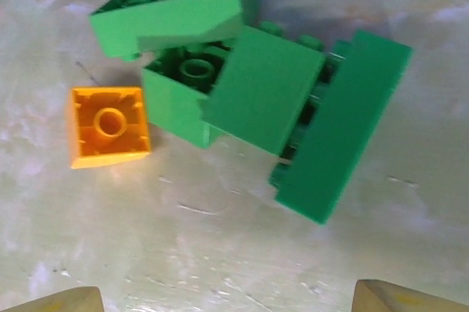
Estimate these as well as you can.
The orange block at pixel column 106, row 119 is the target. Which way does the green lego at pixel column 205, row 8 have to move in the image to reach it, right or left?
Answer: Left.
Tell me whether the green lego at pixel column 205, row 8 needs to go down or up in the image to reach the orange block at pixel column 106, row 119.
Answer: Down.
